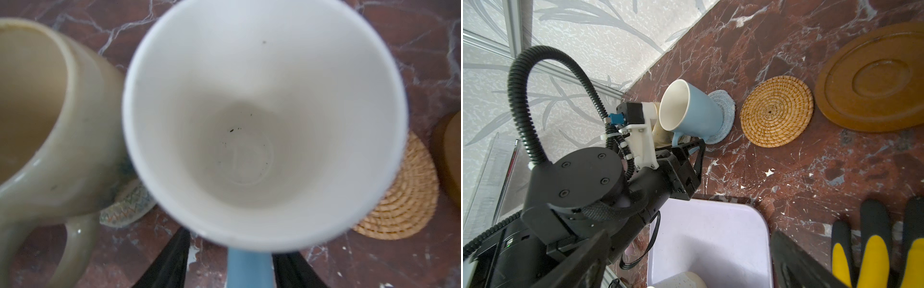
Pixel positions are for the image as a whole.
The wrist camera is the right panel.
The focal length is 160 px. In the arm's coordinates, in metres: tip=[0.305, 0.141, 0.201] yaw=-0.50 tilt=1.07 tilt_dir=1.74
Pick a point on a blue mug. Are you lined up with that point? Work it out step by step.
Blue mug: pixel (695, 112)
Going straight down, the gripper lands at: (792, 214)
Gap right in the image: about -0.084 m
Gap up in the image: about 0.140 m
Image right, in the arm's axes = (cos(yaw), sin(yaw)) = (cos(-0.50), sin(-0.50)) = (0.878, -0.479)
Image up, in the arm's axes = (-sin(yaw), cos(yaw)) = (0.479, 0.878)
Move = gap right * image right + gap up * image up = -0.084 * (0.878, -0.479) + 0.140 * (0.479, 0.878) = (-0.007, 0.163) m
New position = tip + move = (0.305, 0.141) + (-0.007, 0.163) = (0.298, 0.304) m
Distance to move = sqrt((-0.007)^2 + 0.163^2) = 0.163 m
Lined up (within 0.02 m)? 0.163 >= 0.02, so no
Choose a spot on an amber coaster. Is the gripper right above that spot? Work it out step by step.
Amber coaster: pixel (874, 77)
Going straight down, the gripper lands at: (792, 214)
Gap right in the image: about 0.105 m
Gap up in the image: about 0.137 m
Image right, in the arm's axes = (cos(yaw), sin(yaw)) = (cos(-0.50), sin(-0.50)) = (0.878, -0.479)
Image up, in the arm's axes = (-sin(yaw), cos(yaw)) = (0.479, 0.878)
Move = gap right * image right + gap up * image up = 0.105 * (0.878, -0.479) + 0.137 * (0.479, 0.878) = (0.158, 0.070) m
New position = tip + move = (0.305, 0.141) + (0.158, 0.070) = (0.463, 0.211) m
Distance to move = sqrt(0.158^2 + 0.070^2) = 0.173 m
Lined up (within 0.02 m)? 0.173 >= 0.02, so no
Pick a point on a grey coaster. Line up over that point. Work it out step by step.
Grey coaster: pixel (727, 112)
Going straight down, the gripper lands at: (792, 214)
Gap right in the image: about -0.081 m
Gap up in the image: about 0.169 m
Image right, in the arm's axes = (cos(yaw), sin(yaw)) = (cos(-0.50), sin(-0.50)) = (0.878, -0.479)
Image up, in the arm's axes = (-sin(yaw), cos(yaw)) = (0.479, 0.878)
Move = gap right * image right + gap up * image up = -0.081 * (0.878, -0.479) + 0.169 * (0.479, 0.878) = (0.010, 0.187) m
New position = tip + move = (0.305, 0.141) + (0.010, 0.187) = (0.315, 0.328) m
Distance to move = sqrt(0.010^2 + 0.187^2) = 0.187 m
Lined up before moving (within 0.02 m)? 0.187 >= 0.02, so no
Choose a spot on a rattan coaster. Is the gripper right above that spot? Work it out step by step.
Rattan coaster: pixel (776, 111)
Going straight down, the gripper lands at: (792, 214)
Gap right in the image: about 0.003 m
Gap up in the image: about 0.140 m
Image right, in the arm's axes = (cos(yaw), sin(yaw)) = (cos(-0.50), sin(-0.50)) = (0.878, -0.479)
Image up, in the arm's axes = (-sin(yaw), cos(yaw)) = (0.479, 0.878)
Move = gap right * image right + gap up * image up = 0.003 * (0.878, -0.479) + 0.140 * (0.479, 0.878) = (0.070, 0.121) m
New position = tip + move = (0.305, 0.141) + (0.070, 0.121) = (0.375, 0.262) m
Distance to move = sqrt(0.070^2 + 0.121^2) = 0.140 m
Lined up (within 0.02 m)? 0.140 >= 0.02, so no
